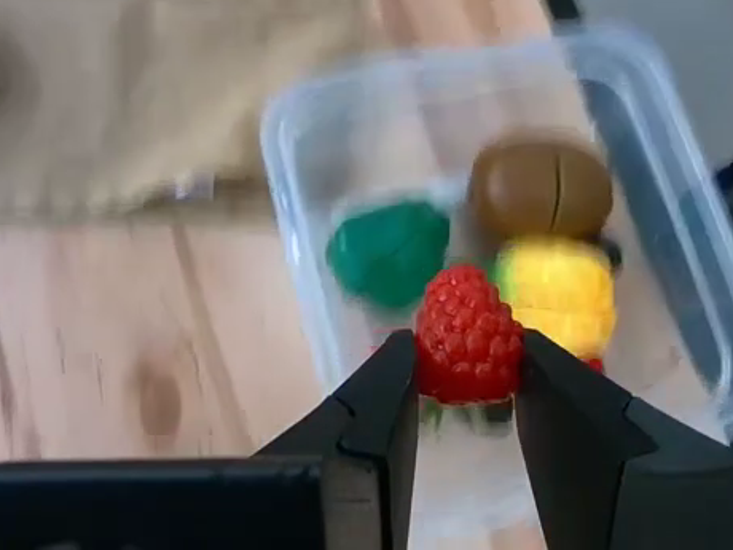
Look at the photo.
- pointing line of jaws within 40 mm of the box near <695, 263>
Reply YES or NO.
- NO
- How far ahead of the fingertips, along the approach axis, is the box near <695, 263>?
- About 113 mm
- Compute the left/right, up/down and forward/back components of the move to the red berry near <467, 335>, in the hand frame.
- 2 mm to the left, 10 mm up, 9 mm back
